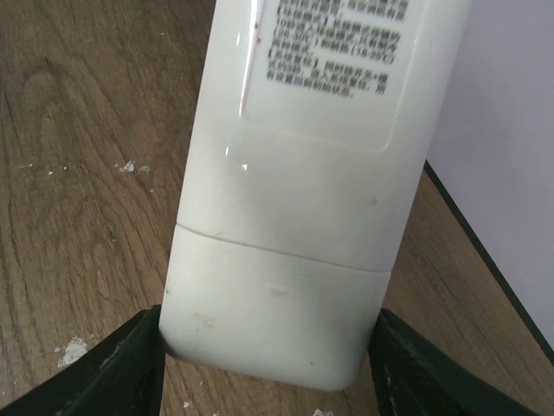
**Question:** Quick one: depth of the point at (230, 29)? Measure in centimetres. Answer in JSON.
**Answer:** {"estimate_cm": 7.0}

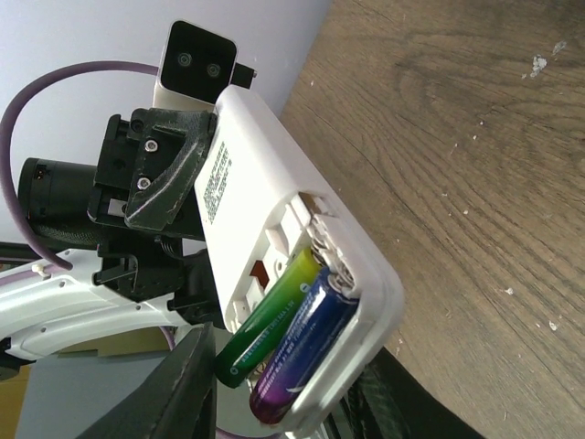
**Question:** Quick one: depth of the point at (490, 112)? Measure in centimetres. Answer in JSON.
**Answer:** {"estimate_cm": 28.1}

